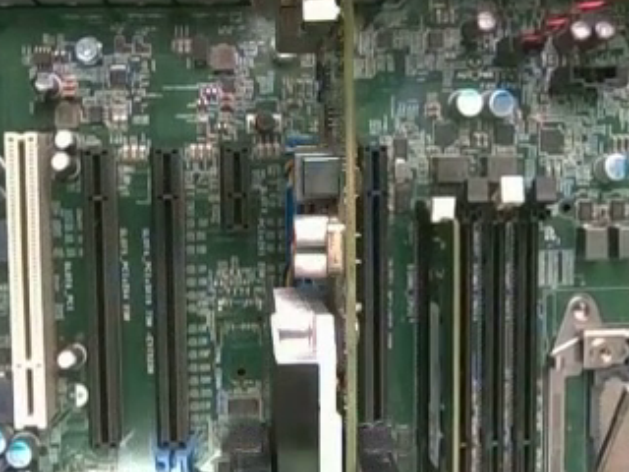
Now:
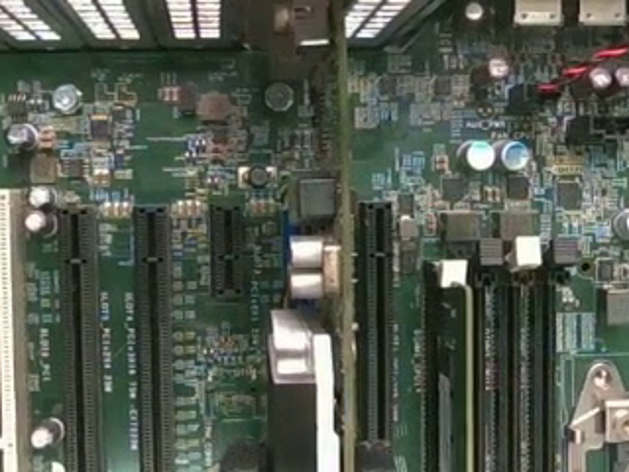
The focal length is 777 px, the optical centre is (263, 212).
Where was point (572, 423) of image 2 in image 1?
[553, 352]
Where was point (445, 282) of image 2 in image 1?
[435, 217]
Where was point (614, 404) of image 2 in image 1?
[591, 333]
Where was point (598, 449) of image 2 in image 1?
[577, 375]
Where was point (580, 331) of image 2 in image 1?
[561, 267]
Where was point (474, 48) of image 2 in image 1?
[465, 3]
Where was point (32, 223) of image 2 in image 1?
[57, 163]
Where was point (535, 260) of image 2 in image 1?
[519, 198]
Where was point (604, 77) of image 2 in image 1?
[584, 30]
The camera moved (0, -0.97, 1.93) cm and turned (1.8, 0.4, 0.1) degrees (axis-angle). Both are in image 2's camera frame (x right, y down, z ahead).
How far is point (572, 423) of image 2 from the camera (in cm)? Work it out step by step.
In image 1: (553, 352)
Lens distortion: small
Without the rotation = (553, 352) rotated by (-1.8, -0.4, -0.1) degrees = (549, 376)
Disparity in y = 376 − 423 = -47 px
Pixels from centre = 376 − 212 = 164 px
Depth = (focal length × move down − pixels from centre × move ahead) ÷ disparity = (777 × (-0.97) − 164 × 1.93) ÷ (-47) = (-753.69 − 316.52) ÷ (-47) = -1070.21 ÷ (-47) = 22.8 cm
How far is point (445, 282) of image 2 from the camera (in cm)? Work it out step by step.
In image 1: (435, 217)
Lens distortion: small
Without the rotation = (435, 217) rotated by (-1.8, -0.4, -0.1) degrees = (429, 241)
Disparity in y = 241 − 282 = -41 px
Pixels from centre = 241 − 212 = 29 px
Depth = (focal length × move down − pixels from centre × move ahead) ÷ disparity = (777 × (-0.97) − 29 × 1.93) ÷ (-41) = (-753.69 − 55.97) ÷ (-41) = -809.66 ÷ (-41) = 19.7 cm
